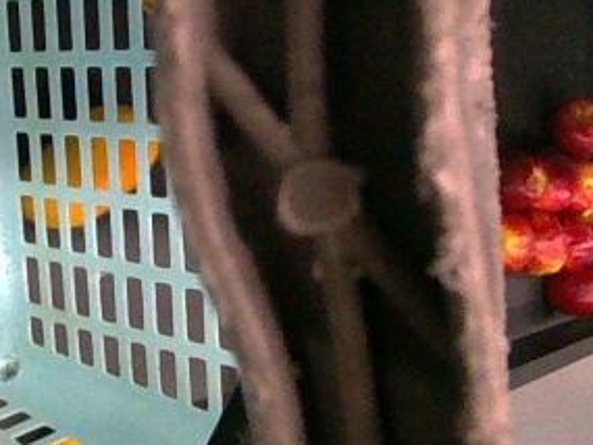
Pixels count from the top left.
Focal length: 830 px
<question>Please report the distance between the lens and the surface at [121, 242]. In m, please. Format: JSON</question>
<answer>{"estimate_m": 0.310}</answer>
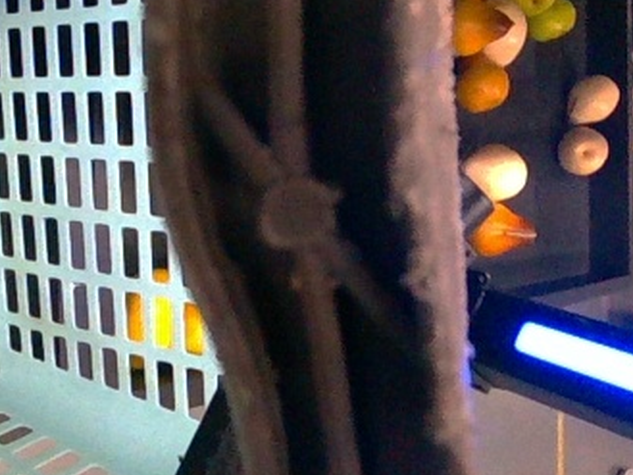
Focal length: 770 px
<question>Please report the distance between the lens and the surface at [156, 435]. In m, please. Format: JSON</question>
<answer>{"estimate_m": 0.299}</answer>
